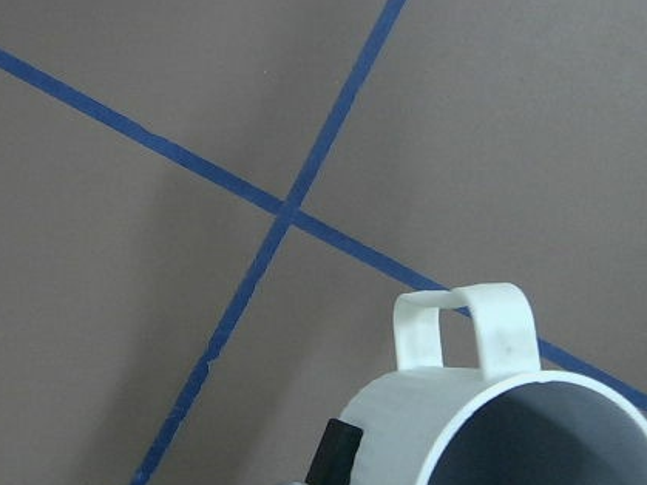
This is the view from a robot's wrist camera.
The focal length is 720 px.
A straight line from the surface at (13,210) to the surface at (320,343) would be 19.9 cm long.
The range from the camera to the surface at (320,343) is 43.8 cm.
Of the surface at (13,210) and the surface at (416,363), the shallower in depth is the surface at (416,363).
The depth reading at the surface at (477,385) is 20.6 cm.
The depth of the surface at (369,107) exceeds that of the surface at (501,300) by 21.9 cm.
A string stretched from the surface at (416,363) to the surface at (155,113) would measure 24.3 cm.
